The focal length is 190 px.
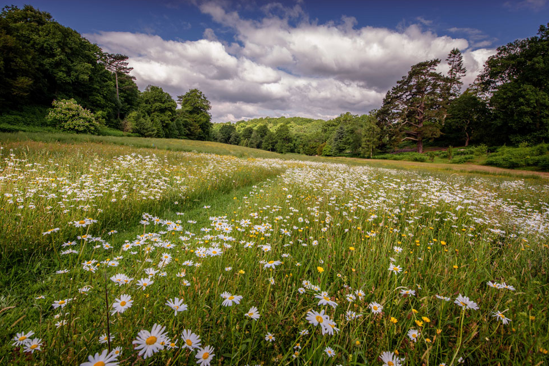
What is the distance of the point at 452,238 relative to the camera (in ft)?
11.1

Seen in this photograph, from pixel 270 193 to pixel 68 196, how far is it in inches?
168

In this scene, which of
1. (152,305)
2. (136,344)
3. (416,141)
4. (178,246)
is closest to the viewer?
(136,344)

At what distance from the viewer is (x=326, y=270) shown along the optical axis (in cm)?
234

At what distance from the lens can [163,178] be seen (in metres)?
5.60

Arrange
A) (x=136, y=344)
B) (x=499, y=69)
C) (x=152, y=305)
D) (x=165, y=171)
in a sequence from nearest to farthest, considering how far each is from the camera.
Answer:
(x=136, y=344) < (x=152, y=305) < (x=165, y=171) < (x=499, y=69)

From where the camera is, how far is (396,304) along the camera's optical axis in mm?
1789

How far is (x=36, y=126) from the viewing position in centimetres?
2548

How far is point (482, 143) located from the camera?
3367 cm

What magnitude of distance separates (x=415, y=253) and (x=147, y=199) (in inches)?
215

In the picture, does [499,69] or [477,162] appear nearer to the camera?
[477,162]

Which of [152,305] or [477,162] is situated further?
[477,162]

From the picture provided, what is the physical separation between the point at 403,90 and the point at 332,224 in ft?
165

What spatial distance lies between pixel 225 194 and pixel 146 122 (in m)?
46.5

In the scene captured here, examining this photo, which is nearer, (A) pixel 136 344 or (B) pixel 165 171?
(A) pixel 136 344

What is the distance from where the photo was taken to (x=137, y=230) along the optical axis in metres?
3.75

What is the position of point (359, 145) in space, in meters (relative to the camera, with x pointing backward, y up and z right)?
(-49.01, 9.68, 21.96)

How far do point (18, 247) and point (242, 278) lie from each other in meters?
3.08

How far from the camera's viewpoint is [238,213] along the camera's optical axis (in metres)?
4.39

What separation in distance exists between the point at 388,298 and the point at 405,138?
160ft

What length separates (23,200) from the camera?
330 centimetres

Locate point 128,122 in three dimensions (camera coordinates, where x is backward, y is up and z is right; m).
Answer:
(-40.37, 12.57, -29.98)

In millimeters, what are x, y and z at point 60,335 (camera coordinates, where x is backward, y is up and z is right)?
(-1315, -1003, -1404)
